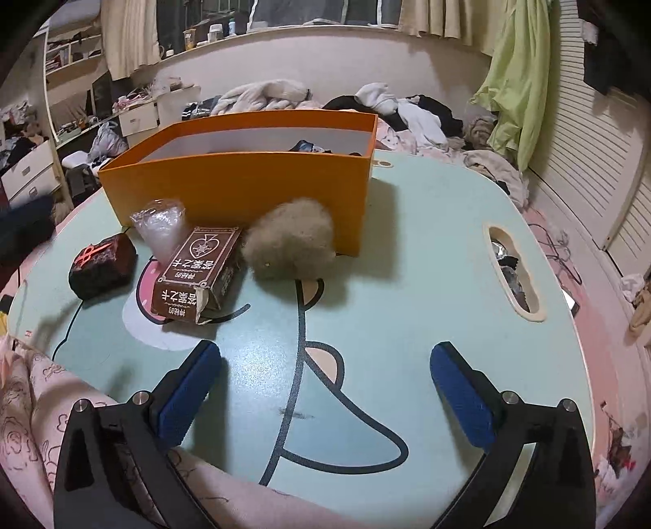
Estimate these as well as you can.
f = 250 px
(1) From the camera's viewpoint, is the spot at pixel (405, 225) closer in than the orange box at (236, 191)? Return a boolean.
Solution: false
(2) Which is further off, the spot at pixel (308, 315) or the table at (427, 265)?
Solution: the table at (427, 265)
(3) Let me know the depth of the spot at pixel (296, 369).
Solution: around 10.8 cm
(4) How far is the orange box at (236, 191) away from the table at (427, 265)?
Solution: around 12.8 cm
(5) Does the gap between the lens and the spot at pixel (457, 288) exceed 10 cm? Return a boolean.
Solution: true
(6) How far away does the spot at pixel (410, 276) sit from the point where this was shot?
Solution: around 14.8 cm
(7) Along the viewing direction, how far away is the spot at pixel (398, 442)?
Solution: around 8.3 cm
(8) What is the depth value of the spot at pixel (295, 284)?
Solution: around 14.4 cm
